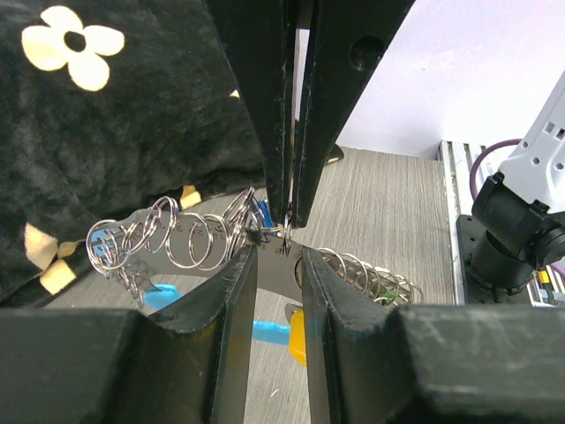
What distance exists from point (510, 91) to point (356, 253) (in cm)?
40.5

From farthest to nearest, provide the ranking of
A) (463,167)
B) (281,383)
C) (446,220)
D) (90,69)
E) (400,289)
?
(463,167) > (446,220) > (90,69) > (281,383) > (400,289)

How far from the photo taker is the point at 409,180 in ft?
1.890

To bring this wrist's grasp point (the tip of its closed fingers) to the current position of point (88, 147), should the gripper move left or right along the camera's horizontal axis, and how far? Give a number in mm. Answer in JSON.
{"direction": "left", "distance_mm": 215}

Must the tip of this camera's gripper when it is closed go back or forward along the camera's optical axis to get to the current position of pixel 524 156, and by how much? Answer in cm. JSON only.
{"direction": "forward", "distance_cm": 16.0}

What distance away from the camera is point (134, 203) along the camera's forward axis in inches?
18.59

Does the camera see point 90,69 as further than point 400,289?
Yes

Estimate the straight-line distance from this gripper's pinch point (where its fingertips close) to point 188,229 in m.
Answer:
0.045

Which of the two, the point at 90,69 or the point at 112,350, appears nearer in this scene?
the point at 112,350

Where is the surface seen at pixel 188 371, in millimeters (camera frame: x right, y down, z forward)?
(-14, 24, 53)

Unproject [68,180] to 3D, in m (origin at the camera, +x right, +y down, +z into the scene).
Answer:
(-0.234, -0.036, 0.374)

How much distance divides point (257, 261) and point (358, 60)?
0.301 ft

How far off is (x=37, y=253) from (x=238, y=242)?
342mm

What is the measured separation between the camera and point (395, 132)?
67.9cm

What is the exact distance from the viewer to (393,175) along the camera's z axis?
23.08 inches

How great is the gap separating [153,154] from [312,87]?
387 millimetres

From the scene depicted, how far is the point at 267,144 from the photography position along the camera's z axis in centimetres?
11.1

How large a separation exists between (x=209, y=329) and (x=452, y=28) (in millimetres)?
634

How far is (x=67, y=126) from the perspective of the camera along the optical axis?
367 mm

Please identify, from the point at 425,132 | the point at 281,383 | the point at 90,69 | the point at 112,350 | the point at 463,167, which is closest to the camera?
the point at 112,350

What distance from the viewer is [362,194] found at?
1.806 feet

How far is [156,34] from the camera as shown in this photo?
433 mm

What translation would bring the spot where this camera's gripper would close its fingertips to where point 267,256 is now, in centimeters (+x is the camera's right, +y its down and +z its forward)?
(-0.5, 0.2, 0.5)

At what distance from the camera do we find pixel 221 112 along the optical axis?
47.4 cm

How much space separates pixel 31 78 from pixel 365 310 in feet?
1.378

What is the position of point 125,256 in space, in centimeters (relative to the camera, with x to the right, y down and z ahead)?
(-8.1, 2.2, 17.8)

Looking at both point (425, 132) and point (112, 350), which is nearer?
point (112, 350)
